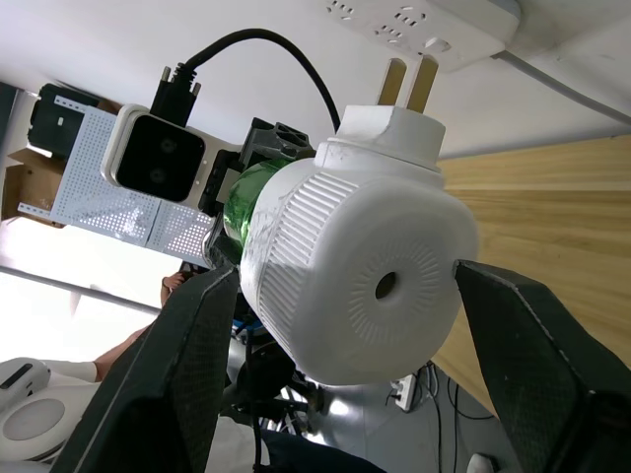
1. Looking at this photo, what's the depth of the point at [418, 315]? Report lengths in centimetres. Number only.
11.3
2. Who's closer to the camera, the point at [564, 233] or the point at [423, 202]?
point at [423, 202]
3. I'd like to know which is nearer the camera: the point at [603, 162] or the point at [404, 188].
point at [404, 188]
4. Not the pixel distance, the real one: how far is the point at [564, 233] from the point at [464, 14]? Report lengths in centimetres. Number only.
25.6
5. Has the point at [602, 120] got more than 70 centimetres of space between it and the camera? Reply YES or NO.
NO.
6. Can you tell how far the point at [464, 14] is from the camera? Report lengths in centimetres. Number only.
23.3
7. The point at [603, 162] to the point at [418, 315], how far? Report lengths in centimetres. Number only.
36.6
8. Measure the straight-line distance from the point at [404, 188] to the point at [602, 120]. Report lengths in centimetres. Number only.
37.1
